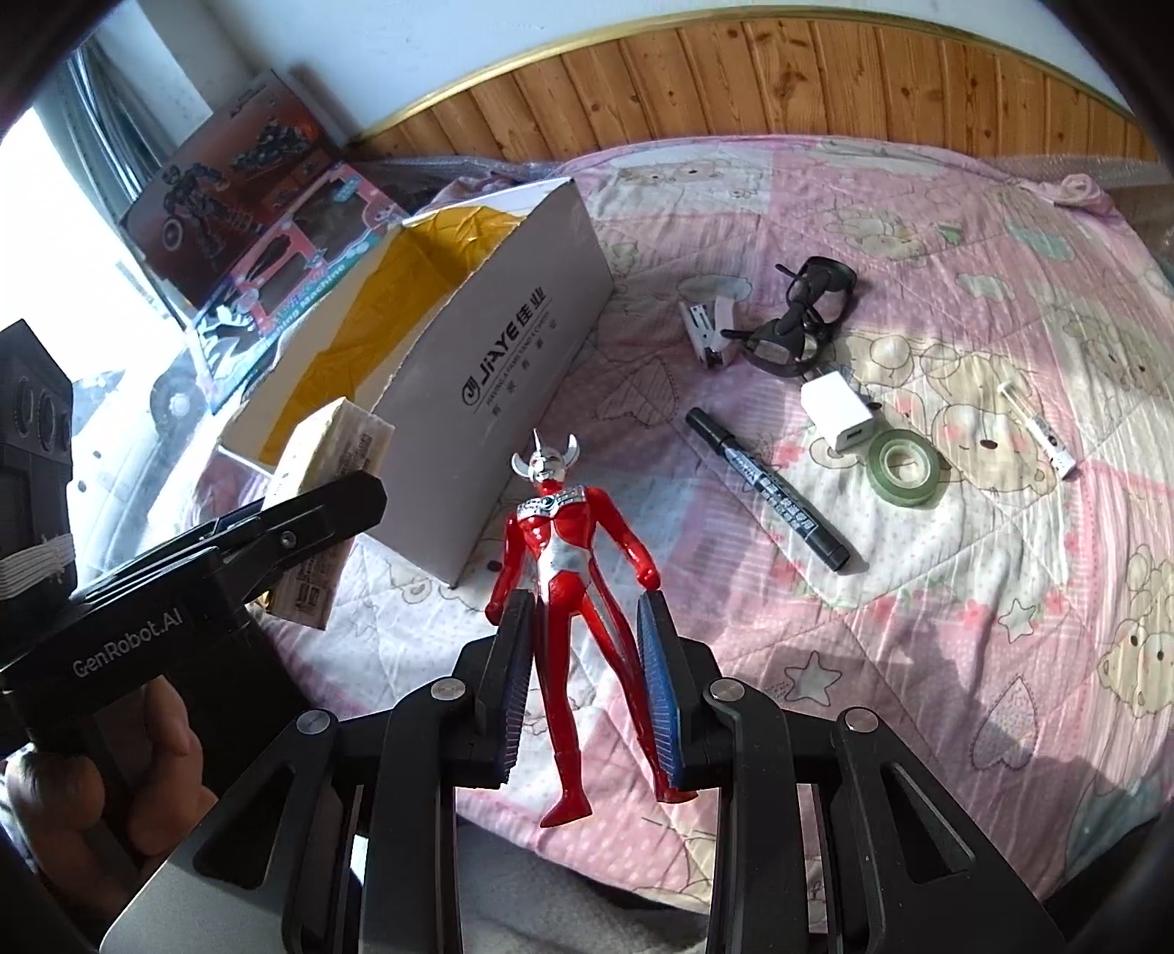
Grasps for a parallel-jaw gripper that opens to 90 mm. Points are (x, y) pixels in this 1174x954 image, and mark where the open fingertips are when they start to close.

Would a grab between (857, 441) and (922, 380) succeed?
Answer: No

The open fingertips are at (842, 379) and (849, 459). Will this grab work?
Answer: Yes

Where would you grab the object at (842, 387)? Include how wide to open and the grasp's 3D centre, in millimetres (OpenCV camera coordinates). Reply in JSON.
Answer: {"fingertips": [[801, 430], [866, 401]], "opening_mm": 52, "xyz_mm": [159, -45, 249]}

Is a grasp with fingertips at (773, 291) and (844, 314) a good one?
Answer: Yes

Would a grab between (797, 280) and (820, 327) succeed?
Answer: No

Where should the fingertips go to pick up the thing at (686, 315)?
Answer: [[784, 303], [840, 327]]

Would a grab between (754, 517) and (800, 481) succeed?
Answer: Yes

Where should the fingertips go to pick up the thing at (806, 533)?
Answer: [[739, 501], [783, 466]]

